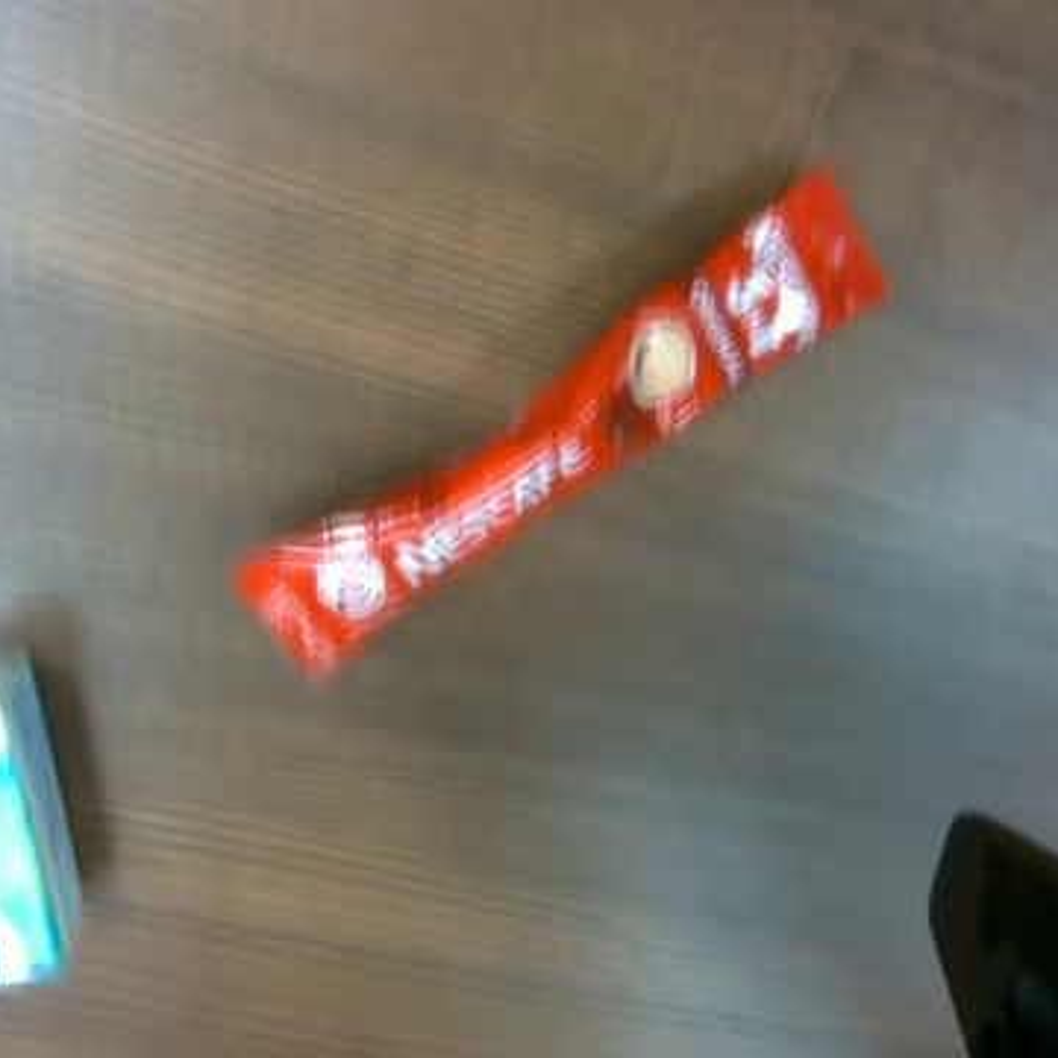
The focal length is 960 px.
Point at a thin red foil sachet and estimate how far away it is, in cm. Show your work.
Location: (789, 280)
Endpoints: (272, 628), (857, 229)
Apparent size = √((857 − 272)² + (628 − 229)²) = 708 px
Physical size ≈ 15.3 cm
Distance = focal length × physical size / apparent size = 960 × 15.3 / 708 = 20.7 cm
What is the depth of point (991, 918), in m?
0.084
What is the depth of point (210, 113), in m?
0.188
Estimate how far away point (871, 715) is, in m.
0.257
